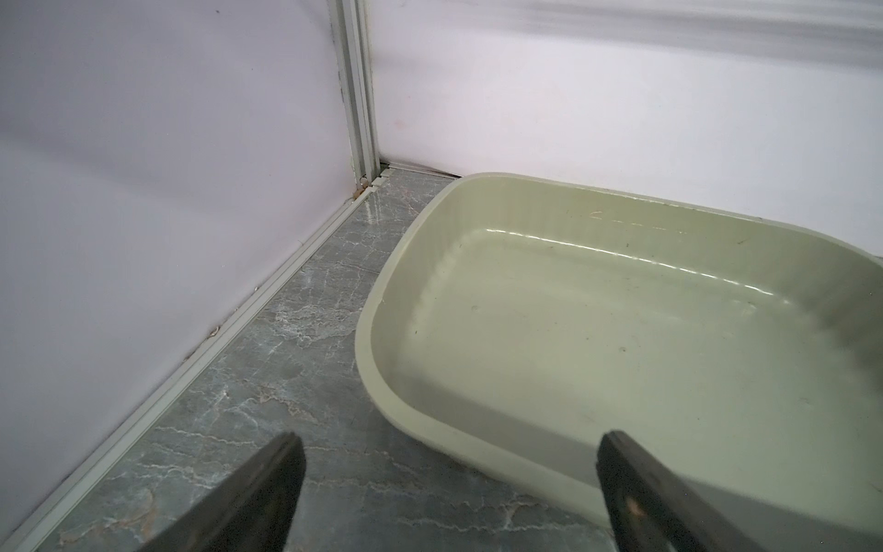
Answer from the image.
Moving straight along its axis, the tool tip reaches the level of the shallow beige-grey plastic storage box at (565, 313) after 16.4 centimetres.
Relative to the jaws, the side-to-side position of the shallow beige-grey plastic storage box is 10.6 centimetres right.
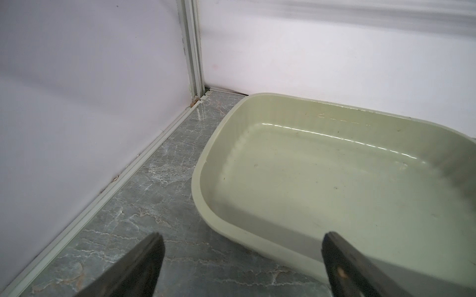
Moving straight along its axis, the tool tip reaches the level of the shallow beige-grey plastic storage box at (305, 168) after 16.4 centimetres.
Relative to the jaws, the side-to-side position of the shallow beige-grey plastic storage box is 10.6 centimetres right.
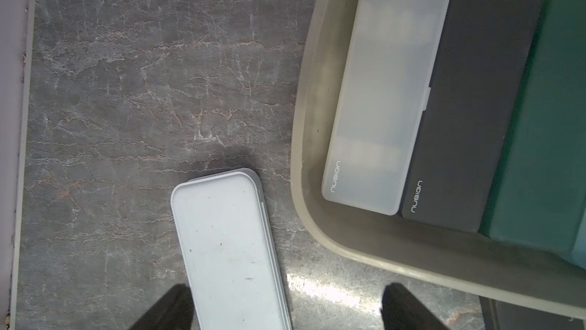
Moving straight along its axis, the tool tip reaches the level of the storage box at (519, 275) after 7.1 centimetres.
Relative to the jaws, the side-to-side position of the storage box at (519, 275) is 19.2 centimetres right.
